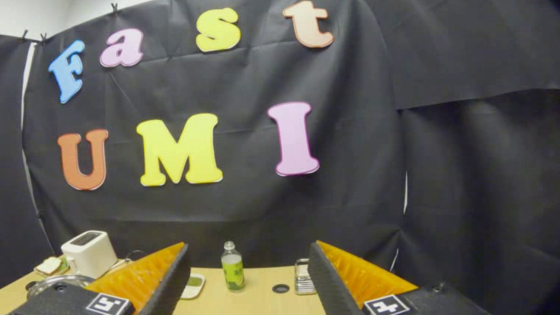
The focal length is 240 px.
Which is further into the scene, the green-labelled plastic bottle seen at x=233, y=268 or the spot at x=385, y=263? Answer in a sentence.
The spot at x=385, y=263 is more distant.
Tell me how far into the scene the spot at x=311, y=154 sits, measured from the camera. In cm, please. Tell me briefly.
Close to 85.1 cm.
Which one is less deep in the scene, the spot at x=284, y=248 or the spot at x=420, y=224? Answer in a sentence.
It's the spot at x=420, y=224.
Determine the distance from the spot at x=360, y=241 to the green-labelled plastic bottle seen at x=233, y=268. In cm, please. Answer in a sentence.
The distance is about 53.3 cm.
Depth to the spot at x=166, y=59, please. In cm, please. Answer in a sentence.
It's about 81.1 cm away.
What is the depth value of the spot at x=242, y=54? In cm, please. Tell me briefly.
Around 82.2 cm.
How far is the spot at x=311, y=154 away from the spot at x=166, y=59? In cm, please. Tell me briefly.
Best guess: 72.0 cm.
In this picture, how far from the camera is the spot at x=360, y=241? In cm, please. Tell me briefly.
Approximately 87.3 cm.
